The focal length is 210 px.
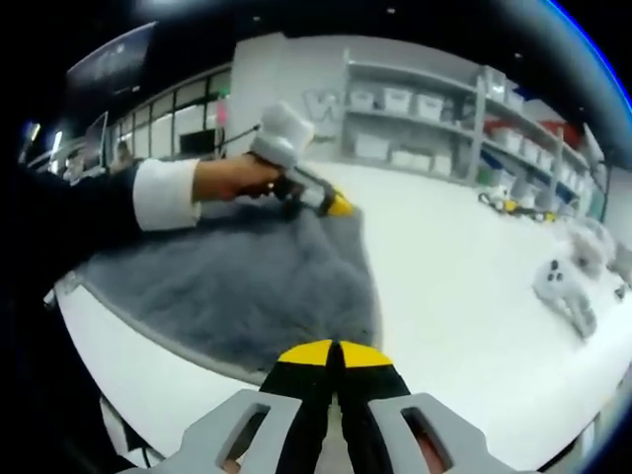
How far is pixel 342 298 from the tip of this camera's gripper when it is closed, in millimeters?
31

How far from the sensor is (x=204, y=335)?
114 millimetres

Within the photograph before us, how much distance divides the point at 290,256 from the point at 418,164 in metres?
2.412

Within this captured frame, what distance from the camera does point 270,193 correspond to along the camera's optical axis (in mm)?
275

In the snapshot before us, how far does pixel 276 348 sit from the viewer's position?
0.115 m

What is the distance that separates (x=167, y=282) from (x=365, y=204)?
35.1 centimetres

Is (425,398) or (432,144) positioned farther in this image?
(432,144)

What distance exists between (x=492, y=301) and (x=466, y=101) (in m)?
2.975

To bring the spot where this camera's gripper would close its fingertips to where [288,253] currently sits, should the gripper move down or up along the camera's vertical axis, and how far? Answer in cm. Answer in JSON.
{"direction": "up", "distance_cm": 4.8}

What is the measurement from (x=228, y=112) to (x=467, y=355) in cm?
324.3

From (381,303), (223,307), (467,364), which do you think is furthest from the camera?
(381,303)

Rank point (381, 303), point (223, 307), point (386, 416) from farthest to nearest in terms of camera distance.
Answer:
point (381, 303)
point (223, 307)
point (386, 416)

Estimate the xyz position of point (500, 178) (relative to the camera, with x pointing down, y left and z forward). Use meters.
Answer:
(-0.853, -2.124, 1.870)

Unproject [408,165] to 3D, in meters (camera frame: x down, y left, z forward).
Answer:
(-0.935, -0.904, 2.171)

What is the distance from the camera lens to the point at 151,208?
19.7 centimetres

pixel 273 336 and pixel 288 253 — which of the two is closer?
pixel 273 336

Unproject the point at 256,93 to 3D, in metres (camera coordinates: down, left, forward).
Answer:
(-2.056, 0.986, 2.130)

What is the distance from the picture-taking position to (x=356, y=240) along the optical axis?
9.46 inches

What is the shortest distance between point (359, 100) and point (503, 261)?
7.385ft

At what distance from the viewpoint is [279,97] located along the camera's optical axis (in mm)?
2231

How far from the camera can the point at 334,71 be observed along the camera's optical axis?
2.033 m

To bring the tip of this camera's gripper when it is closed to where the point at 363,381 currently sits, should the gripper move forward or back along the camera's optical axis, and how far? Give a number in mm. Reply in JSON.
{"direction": "back", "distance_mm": 58}

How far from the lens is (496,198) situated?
555 millimetres

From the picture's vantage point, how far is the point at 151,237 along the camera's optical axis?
0.218 m

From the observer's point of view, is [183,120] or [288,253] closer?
[288,253]

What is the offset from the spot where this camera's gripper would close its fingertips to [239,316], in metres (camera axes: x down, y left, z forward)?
(-0.006, 0.075, 0.004)

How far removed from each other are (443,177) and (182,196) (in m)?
2.413
